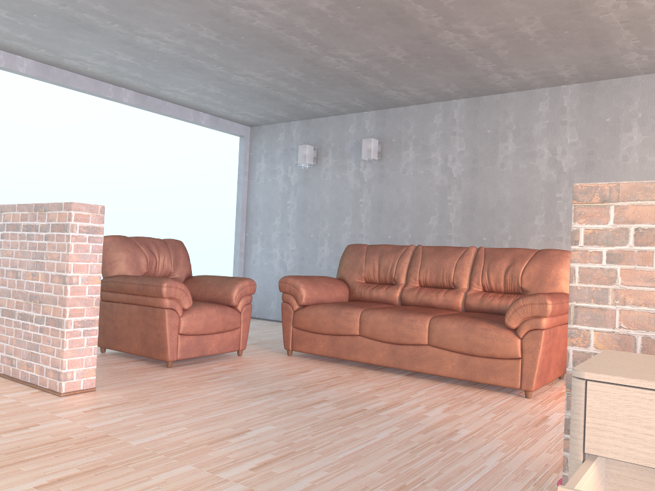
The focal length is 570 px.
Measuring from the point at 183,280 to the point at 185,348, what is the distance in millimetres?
894

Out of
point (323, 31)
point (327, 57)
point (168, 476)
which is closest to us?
point (168, 476)

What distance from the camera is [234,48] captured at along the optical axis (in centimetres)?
457

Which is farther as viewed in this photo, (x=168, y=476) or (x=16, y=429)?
(x=16, y=429)

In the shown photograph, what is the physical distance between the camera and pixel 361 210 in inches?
249

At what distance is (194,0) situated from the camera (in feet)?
12.2

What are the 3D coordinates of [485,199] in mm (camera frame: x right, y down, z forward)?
(1530, -444, 5504)

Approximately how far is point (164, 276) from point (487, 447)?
305cm

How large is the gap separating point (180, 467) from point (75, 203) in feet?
5.42

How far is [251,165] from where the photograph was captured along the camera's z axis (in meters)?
7.35

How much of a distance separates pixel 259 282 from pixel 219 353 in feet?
9.49

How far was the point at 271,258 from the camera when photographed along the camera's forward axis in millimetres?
7073

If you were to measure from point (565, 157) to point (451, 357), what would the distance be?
94.4 inches

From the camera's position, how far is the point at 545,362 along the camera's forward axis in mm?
3589

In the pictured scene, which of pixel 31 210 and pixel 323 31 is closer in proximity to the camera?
pixel 31 210

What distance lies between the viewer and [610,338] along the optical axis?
152cm

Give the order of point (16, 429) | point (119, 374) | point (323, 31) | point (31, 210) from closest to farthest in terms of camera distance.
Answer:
point (16, 429), point (31, 210), point (119, 374), point (323, 31)

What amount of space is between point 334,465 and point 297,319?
235 cm

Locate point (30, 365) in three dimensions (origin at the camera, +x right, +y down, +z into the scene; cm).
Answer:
(-171, 69, 327)

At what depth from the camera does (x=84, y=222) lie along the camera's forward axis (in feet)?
10.3

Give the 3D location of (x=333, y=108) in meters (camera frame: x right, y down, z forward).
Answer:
(0.07, -1.52, 6.27)

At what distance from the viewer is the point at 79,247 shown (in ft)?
10.3

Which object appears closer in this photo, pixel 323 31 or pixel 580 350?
pixel 580 350
